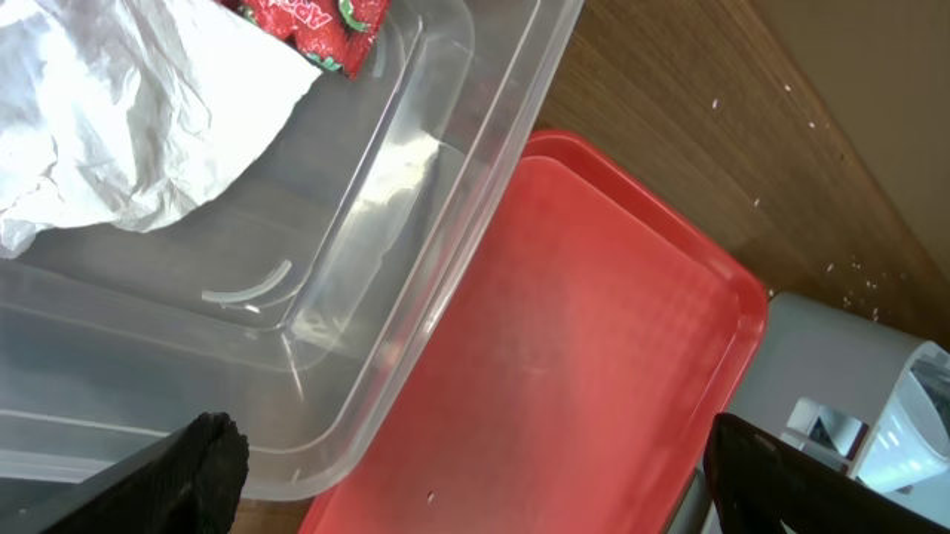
<question>How far are the gripper fingertips from the red wrapper at [313, 22], in cm? A rough figure will do.</question>
<answer>17cm.</answer>
<question>What is the crumpled white napkin at [120, 120]'s position relative to the fingertips, in the tool frame, in cm? A rough figure will do.</question>
<answer>Left: 11cm, up: 5cm and forward: 9cm.</answer>
